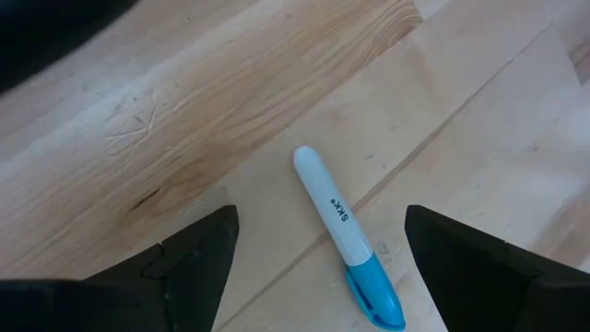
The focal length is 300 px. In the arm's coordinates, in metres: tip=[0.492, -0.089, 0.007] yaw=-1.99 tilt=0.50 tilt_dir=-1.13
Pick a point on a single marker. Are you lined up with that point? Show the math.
Single marker: pixel (336, 217)
Spot straight below the gripper: (313, 217)
Offset right in the picture ≈ 0.007 m
Offset up in the picture ≈ 0.001 m
Picture right, in the arm's axes = (cos(yaw), sin(yaw)) = (cos(-1.99), sin(-1.99)) = (-0.407, -0.913)
Picture up, in the arm's axes = (-sin(yaw), cos(yaw)) = (0.913, -0.407)
Move = offset right × picture right + offset up × picture up = 0.007 × (-0.407, -0.913) + 0.001 × (0.913, -0.407) = (-0.002, -0.007) m
Target = tip + move = (0.492, -0.089) + (-0.002, -0.007) = (0.490, -0.096) m
Length of the move = √((-0.002)² + (-0.007)²) = 0.007 m
Lined up (within 0.02 m)? 0.007 < 0.02, so yes
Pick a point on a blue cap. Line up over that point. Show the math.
Blue cap: pixel (374, 290)
Spot straight below the gripper: (313, 217)
Offset right in the picture ≈ 0.025 m
Offset up in the picture ≈ -0.031 m
Picture right, in the arm's axes = (cos(yaw), sin(yaw)) = (cos(-1.99), sin(-1.99)) = (-0.407, -0.913)
Picture up, in the arm's axes = (-sin(yaw), cos(yaw)) = (0.913, -0.407)
Move = offset right × picture right + offset up × picture up = 0.025 × (-0.407, -0.913) + (-0.031) × (0.913, -0.407) = (-0.038, -0.010) m
Target = tip + move = (0.492, -0.089) + (-0.038, -0.010) = (0.454, -0.099) m
Length of the move = √((-0.038)² + (-0.010)²) = 0.039 m
Lined up before the move (within 0.02 m)? 0.039 ≥ 0.02, so no
